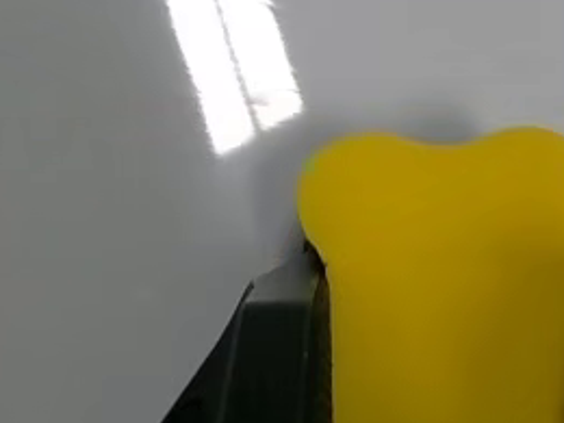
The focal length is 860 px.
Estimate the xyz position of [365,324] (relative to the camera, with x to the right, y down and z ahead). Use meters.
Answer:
(0.009, 0.011, 0.087)

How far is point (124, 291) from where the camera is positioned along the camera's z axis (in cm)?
10.7

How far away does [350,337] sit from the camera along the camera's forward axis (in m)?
0.087

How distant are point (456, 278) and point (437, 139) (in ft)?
0.099

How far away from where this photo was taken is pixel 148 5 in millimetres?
112

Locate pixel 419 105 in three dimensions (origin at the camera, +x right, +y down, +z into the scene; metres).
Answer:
(0.019, -0.014, 0.113)

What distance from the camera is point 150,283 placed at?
108 mm

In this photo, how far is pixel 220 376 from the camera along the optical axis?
0.243ft

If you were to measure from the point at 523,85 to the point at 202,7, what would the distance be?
4.4cm

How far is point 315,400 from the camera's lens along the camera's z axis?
71 mm

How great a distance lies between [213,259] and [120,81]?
25 millimetres

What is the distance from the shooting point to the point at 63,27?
0.362 ft

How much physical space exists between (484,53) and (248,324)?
57 millimetres

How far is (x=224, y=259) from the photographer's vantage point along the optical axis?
109mm

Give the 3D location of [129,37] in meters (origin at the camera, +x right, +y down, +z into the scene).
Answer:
(-0.019, -0.022, 0.111)

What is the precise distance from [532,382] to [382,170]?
0.091ft

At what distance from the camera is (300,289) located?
0.085 metres

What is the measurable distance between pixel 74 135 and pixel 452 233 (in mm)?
49
